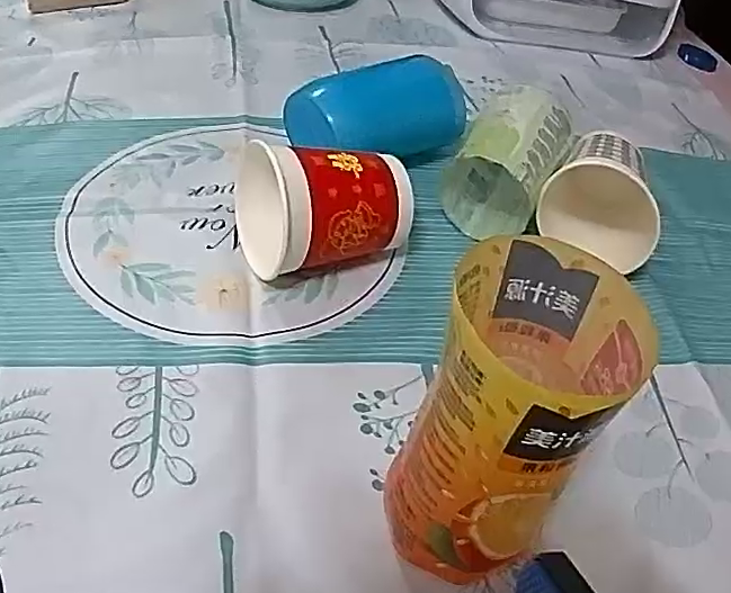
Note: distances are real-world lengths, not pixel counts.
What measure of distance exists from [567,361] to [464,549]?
0.074 metres

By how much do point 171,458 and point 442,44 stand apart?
1.584 feet

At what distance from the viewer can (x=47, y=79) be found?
0.496m

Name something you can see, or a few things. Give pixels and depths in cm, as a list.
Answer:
- white checked paper cup (599, 203): 38.2 cm
- tablecloth (143, 422): 28.5 cm
- red paper cup (323, 214): 32.8 cm
- green translucent cup (509, 158): 37.2 cm
- orange juice-label cup (515, 422): 18.3 cm
- blue cup (374, 107): 40.9 cm

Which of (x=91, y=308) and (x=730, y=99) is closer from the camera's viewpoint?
(x=91, y=308)

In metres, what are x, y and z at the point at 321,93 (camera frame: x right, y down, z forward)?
(-0.023, -0.121, 0.402)

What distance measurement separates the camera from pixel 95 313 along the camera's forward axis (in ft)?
1.067

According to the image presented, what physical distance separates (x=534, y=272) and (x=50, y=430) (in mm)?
208

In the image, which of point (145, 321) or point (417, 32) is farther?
point (417, 32)

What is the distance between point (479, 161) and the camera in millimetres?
373

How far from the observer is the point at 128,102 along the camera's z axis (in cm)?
47.6

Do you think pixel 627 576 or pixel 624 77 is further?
pixel 624 77

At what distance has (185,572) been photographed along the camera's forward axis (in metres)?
0.239

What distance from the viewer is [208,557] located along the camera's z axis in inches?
9.65

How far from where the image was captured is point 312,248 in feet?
1.091

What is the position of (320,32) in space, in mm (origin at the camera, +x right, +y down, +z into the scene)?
(-34, -242, 602)

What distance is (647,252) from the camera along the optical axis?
1.236 feet

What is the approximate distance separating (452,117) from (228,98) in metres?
0.168
